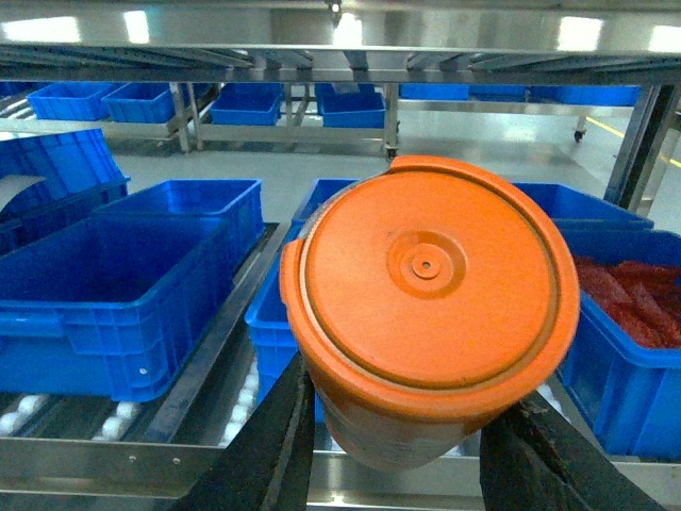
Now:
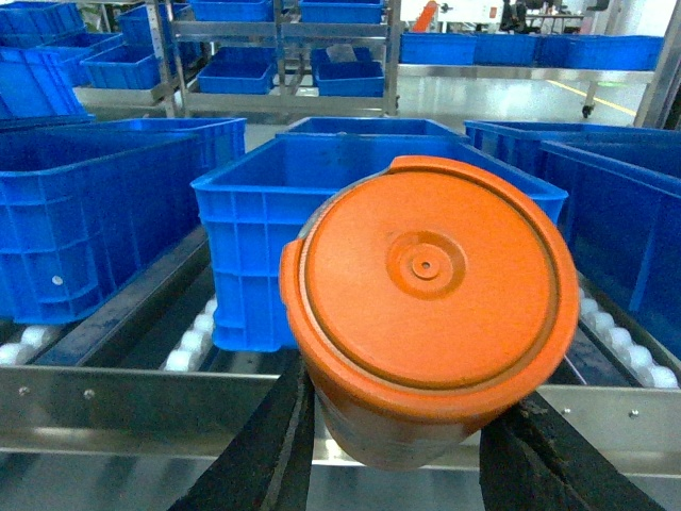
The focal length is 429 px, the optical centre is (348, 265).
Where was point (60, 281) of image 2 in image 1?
[145, 371]
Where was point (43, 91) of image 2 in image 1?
[90, 163]
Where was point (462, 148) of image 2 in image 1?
hidden
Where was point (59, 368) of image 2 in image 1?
[157, 445]
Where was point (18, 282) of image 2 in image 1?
[116, 373]
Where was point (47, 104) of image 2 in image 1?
[93, 174]
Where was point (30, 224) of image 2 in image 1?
[128, 336]
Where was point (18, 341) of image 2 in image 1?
[115, 414]
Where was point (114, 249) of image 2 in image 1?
[176, 338]
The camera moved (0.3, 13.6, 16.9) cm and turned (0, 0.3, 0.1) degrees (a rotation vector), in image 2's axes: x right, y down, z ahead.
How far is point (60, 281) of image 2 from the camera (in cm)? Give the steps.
Match in image 1: (145, 371)
Lens distortion: small
With the camera's turn undone = (145, 371) rotated by (0, -0.3, -0.1) degrees = (142, 372)
Shift in y = 372 − 281 = 91 px
Pixels from centre = 372 − 265 = 107 px
Depth = (focal length × move down − pixels from centre × move ahead) / shift = (429 × 13.6 − 107 × 16.9) / 91 = (5834.4 − 1808.3) / 91 = 4026.1 / 91 = 44.2 cm
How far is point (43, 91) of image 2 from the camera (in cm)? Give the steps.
Match in image 1: (90, 163)
Lens distortion: small
With the camera's turn undone = (90, 163) rotated by (0, -0.3, -0.1) degrees = (87, 163)
Shift in y = 163 − 91 = 72 px
Pixels from centre = 163 − 265 = -102 px
Depth = (focal length × move down − pixels from centre × move ahead) / shift = (429 × 13.6 − (-102) × 16.9) / 72 = (5834.4 − (-1723.8)) / 72 = 7558.2 / 72 = 105.0 cm
